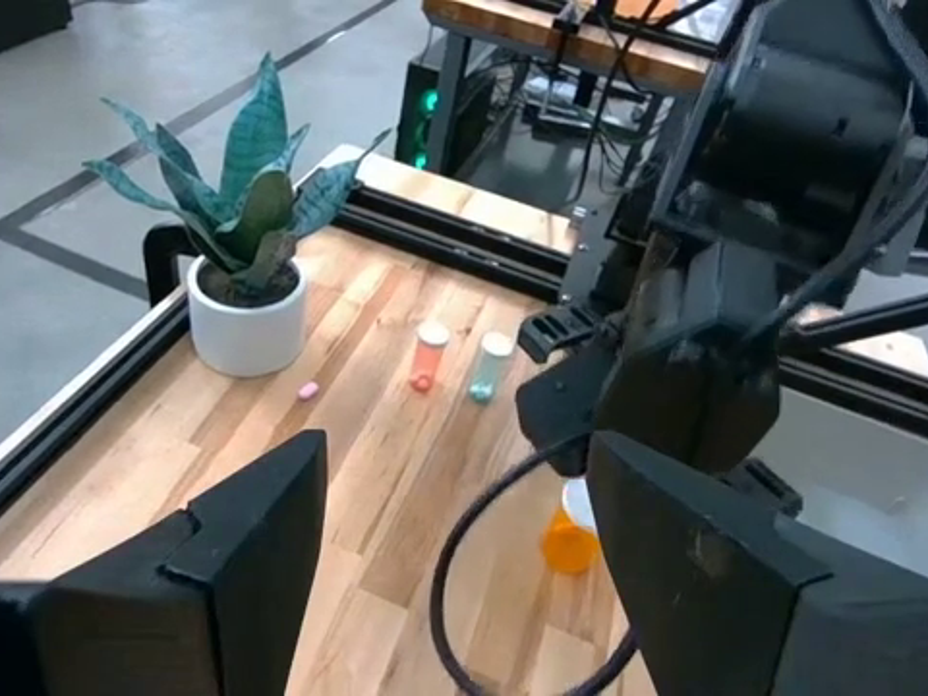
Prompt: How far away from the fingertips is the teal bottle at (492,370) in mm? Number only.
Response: 442

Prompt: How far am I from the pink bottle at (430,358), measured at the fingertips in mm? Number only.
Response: 427

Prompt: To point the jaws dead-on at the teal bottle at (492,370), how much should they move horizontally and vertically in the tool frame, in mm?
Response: 58 right, 145 down

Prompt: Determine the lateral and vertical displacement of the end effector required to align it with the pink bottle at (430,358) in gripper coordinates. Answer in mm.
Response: 4 right, 132 down

